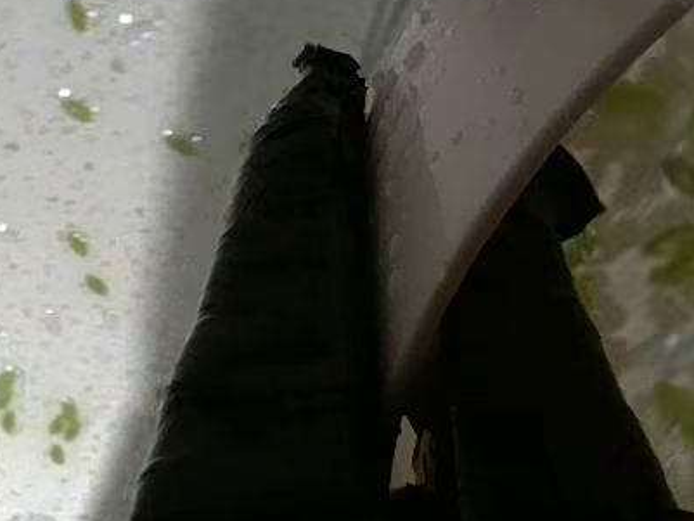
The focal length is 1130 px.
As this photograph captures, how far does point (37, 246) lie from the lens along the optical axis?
11.41 inches

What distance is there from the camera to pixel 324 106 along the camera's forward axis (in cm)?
12.3

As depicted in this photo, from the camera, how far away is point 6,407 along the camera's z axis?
32.4 cm

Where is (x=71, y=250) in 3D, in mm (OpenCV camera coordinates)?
(-73, -3, 293)

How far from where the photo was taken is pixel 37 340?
0.312 m

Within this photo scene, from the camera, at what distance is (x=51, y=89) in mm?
261

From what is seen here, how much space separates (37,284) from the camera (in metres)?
0.298

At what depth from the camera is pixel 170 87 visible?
26.5cm

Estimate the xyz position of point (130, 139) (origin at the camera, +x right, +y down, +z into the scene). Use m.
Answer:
(-0.054, -0.030, 0.274)

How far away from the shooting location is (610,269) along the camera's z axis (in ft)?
0.508

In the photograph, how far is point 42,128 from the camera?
26.8cm

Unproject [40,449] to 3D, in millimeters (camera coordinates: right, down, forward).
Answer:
(-93, 56, 336)
